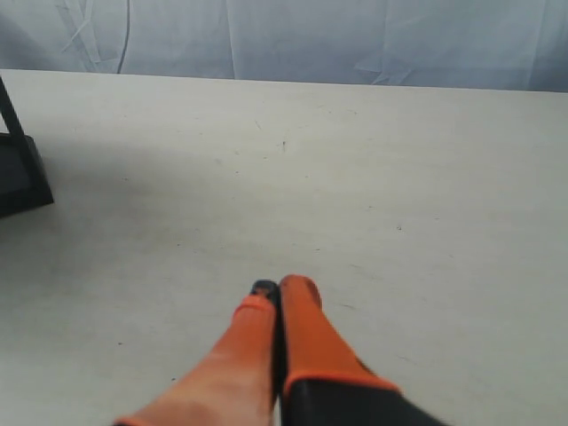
- Work out how far the spot at pixel (x=494, y=87) is from the camera's viewpoint. Roughly is fine.
- 698 mm.
- Work out how far the spot at pixel (x=187, y=201) is from the camera's viewpoint. Roughly is fine.
- 438 mm.
- Work out how far the spot at pixel (x=284, y=168) is from the camera's viewpoint. Roughly is fine.
- 482 mm.
